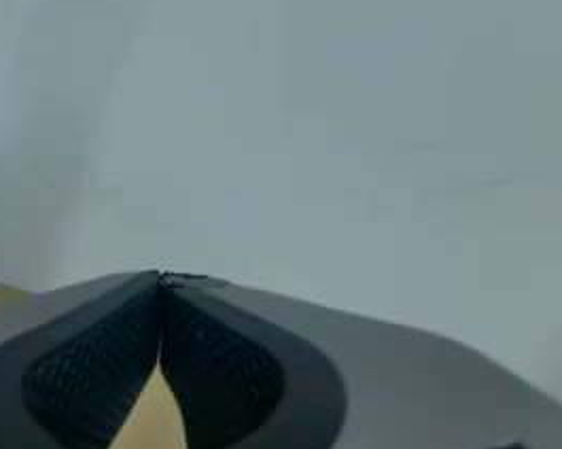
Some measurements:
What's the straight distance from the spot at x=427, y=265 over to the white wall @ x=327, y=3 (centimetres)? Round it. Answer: 42 centimetres.
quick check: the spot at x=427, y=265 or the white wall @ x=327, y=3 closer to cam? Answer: The white wall @ x=327, y=3.
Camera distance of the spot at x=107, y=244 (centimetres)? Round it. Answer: 52 centimetres.
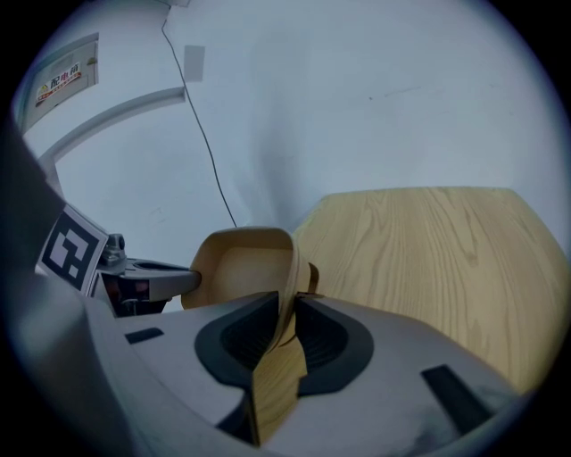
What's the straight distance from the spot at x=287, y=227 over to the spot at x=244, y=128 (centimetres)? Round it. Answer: 49 centimetres.
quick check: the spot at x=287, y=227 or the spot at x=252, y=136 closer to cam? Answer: The spot at x=252, y=136.
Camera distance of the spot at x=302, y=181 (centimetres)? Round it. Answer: 48 centimetres.
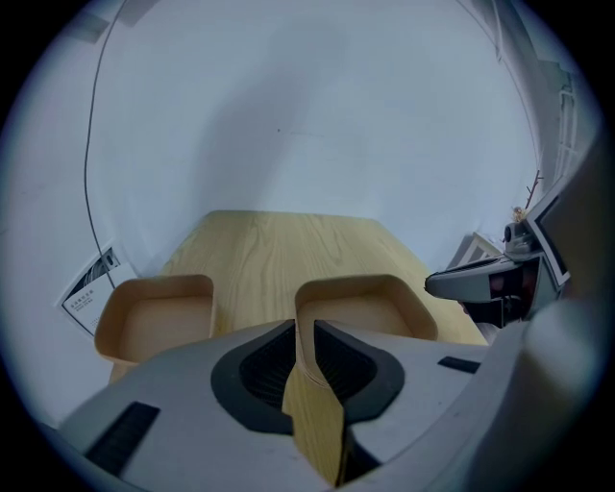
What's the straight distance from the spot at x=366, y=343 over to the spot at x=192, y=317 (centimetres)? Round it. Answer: 22 centimetres.
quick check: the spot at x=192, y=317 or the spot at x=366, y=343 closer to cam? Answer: The spot at x=366, y=343.
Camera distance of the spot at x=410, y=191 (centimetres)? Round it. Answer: 49 centimetres.
